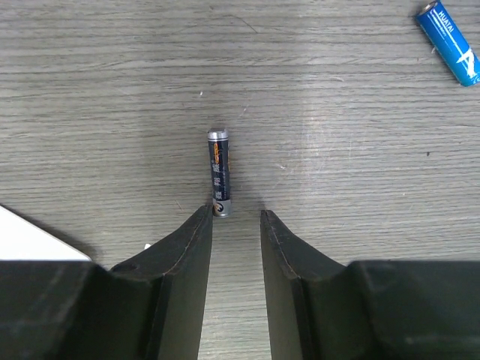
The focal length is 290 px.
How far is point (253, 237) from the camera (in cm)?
15.8
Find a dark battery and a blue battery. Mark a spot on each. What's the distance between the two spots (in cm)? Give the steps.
Dark battery: pixel (218, 173), depth ≈ 13.8 cm
Blue battery: pixel (450, 41), depth ≈ 13.0 cm
Offset across the image ≈ 12.0 cm
Depth offset = 13.8 − 13.0 = 0.8 cm
Straight-line distance = √(offset across the image² + depth offset²) = √(12.0² + 0.8²) = 12.0 cm
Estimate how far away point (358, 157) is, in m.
0.151
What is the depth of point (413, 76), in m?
0.141
